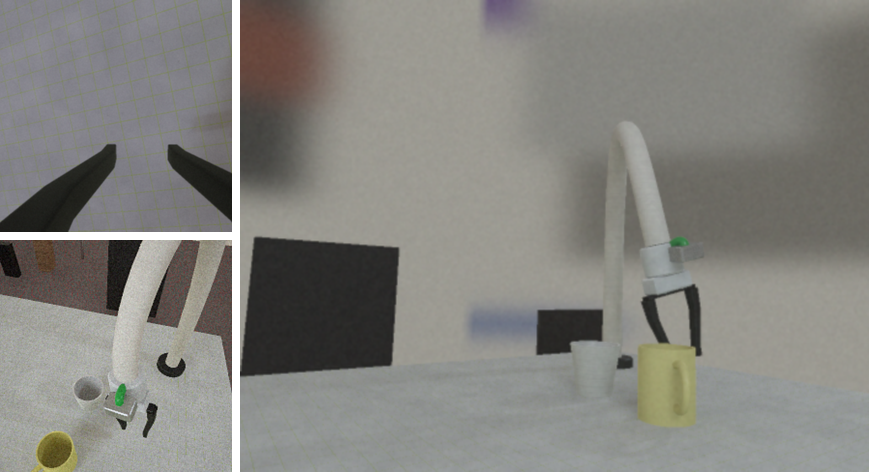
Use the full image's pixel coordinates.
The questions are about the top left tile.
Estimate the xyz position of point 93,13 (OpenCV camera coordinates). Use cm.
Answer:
(-2.6, -11.8, 21.8)

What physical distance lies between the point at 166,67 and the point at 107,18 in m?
0.089

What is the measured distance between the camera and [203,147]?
0.619ft

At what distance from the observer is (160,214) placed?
8.19 inches

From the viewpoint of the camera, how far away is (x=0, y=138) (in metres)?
0.273

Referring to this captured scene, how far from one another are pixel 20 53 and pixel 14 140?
11.5cm

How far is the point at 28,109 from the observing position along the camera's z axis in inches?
10.04

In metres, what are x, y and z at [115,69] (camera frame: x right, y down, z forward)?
(0.000, -0.052, 0.214)

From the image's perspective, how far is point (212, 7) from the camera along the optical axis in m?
0.178

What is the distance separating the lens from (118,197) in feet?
0.730

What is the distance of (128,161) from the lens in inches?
8.50

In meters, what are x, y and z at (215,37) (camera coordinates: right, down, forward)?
(0.099, -0.078, 0.179)

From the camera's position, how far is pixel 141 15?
201mm

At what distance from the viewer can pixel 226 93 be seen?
17.9 centimetres
